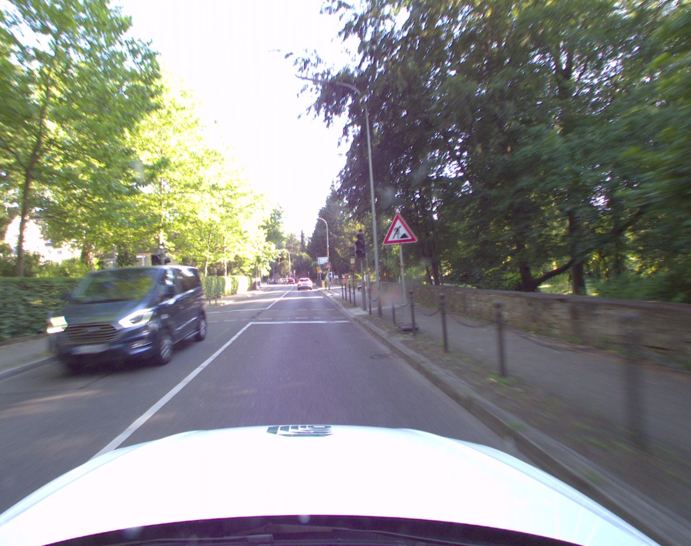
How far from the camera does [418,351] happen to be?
7718mm

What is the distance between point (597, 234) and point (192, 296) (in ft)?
37.5

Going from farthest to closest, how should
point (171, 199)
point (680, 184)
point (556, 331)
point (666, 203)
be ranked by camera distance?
point (171, 199) → point (556, 331) → point (666, 203) → point (680, 184)

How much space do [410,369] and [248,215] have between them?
34.0 metres

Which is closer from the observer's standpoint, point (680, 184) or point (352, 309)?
point (680, 184)

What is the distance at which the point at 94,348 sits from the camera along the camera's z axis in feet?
20.5

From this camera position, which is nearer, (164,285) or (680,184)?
(680,184)

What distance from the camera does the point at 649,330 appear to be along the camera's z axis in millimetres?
6123

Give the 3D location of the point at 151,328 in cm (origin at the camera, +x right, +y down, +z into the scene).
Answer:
(-368, 103, 699)

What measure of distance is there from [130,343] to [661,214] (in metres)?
9.26

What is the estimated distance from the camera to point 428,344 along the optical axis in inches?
327

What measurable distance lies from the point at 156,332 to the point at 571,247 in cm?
1068

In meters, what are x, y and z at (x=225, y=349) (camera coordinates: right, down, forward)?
(-2.76, 1.71, 8.60)

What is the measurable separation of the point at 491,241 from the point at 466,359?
8.78 meters

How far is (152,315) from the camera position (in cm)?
722

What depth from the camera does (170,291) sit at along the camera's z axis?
7.82 meters

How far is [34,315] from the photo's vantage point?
10.0 metres

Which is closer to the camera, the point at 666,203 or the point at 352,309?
the point at 666,203

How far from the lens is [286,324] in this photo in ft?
43.5

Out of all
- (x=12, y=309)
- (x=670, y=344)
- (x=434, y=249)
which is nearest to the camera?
(x=670, y=344)

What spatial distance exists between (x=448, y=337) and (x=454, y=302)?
472 cm

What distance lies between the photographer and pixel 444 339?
8.74 meters

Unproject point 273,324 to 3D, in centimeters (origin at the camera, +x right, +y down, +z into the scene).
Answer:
(-255, 176, 1326)
